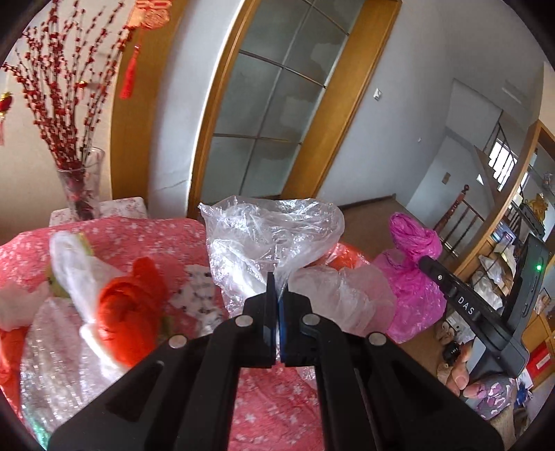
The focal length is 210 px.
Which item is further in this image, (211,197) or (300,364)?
(211,197)

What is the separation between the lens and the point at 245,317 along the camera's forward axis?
80mm

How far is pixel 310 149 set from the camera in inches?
60.80

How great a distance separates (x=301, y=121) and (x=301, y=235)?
1551 millimetres

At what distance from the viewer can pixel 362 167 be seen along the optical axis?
1932 mm

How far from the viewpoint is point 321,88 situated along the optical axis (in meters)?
1.320

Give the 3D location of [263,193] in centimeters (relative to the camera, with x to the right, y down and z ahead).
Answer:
(-10.3, -27.7, 176.2)

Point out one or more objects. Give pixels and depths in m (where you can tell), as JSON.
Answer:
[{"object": "red bag", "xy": [128, 312], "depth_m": 0.133}, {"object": "glass vase", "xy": [81, 187]}, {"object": "crumpled clear plastic bag", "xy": [273, 243]}, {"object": "red flowered tablecloth", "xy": [155, 235], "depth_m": 0.286}]

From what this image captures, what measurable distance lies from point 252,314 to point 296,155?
1.716 m

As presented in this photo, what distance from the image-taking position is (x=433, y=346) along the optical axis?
111.2cm

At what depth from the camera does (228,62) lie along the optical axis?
60.5cm

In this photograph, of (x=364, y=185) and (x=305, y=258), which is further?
(x=364, y=185)

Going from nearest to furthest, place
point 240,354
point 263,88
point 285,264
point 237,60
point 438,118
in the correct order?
point 240,354, point 285,264, point 237,60, point 263,88, point 438,118

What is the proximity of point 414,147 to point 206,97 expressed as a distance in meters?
3.178

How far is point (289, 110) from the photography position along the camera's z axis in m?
1.326

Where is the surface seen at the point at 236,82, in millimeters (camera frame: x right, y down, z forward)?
(-218, -796, 971)

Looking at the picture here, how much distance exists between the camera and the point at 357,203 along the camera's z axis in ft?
8.112

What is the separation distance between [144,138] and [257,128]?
83.0cm
